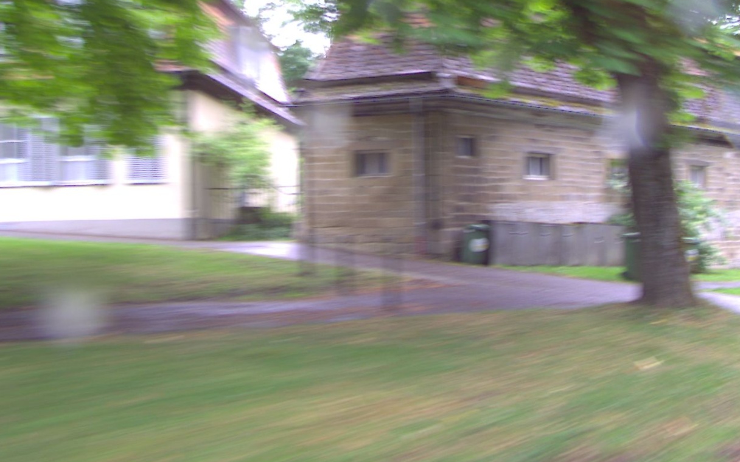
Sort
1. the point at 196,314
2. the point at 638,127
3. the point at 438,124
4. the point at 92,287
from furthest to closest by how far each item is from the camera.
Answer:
the point at 438,124 → the point at 92,287 → the point at 638,127 → the point at 196,314

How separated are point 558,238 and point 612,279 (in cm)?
258

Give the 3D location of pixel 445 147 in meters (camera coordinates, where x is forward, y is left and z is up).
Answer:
(14.30, -1.80, 1.92)

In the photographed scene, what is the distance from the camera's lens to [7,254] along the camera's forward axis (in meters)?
10.9

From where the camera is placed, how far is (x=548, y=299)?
31.2 feet

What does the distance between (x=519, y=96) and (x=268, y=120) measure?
10042mm

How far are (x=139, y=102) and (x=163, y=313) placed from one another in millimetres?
4909

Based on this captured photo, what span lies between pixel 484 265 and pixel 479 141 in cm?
313

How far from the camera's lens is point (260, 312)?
24.1 ft

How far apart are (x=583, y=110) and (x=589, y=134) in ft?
3.17

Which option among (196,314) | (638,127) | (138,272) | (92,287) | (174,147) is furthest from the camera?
(174,147)

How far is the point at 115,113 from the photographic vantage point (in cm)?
1069

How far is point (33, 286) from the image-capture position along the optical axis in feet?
26.8

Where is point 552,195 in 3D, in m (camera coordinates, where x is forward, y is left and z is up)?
(16.00, -4.91, 0.92)

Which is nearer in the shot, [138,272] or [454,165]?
[138,272]

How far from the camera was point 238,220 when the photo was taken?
654 inches

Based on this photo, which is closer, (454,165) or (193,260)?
(193,260)

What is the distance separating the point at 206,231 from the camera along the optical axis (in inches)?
646

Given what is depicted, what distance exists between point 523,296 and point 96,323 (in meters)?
6.22

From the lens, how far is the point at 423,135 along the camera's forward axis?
14.4 meters

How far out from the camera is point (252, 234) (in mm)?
17022

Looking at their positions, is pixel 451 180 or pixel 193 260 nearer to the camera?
pixel 193 260

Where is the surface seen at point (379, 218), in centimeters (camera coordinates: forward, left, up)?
(1479, -24, 29)
